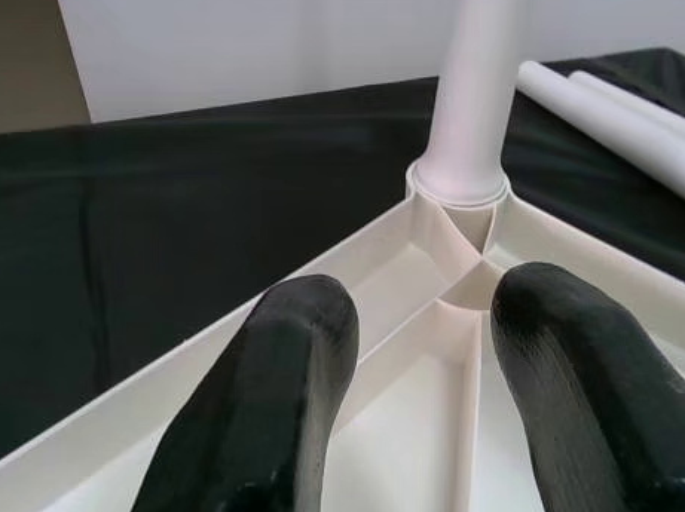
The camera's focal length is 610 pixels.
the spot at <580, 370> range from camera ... 6.7 cm
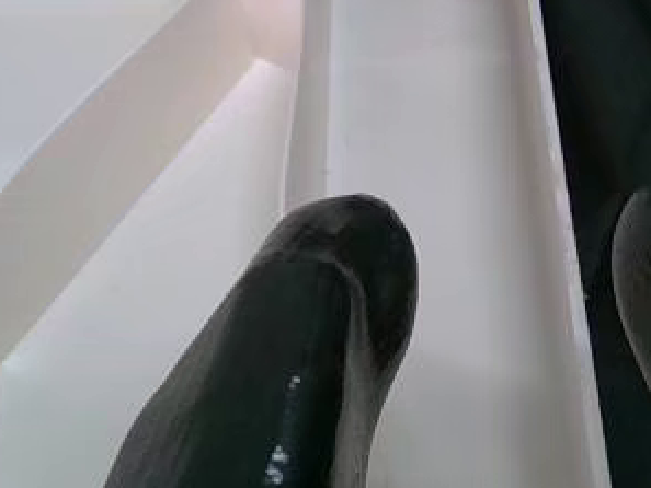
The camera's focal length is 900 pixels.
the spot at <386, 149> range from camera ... 20.4 cm
